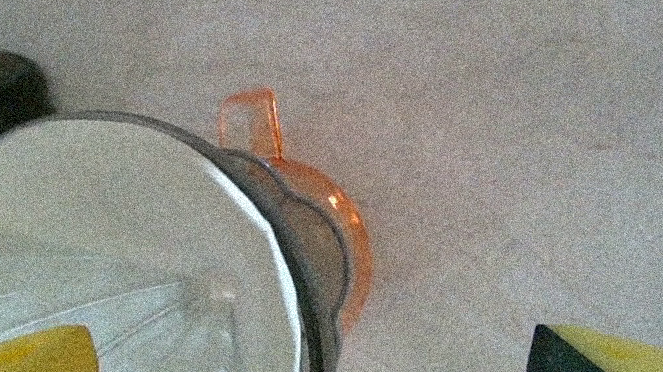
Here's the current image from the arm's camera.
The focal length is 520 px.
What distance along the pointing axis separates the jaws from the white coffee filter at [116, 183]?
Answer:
3.2 cm
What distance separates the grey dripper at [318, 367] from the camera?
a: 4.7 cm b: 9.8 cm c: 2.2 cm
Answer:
b
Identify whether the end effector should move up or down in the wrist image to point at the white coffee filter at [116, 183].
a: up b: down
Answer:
a
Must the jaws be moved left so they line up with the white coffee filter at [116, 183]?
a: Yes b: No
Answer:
a
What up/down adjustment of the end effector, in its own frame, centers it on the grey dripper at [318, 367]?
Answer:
down 0.7 cm
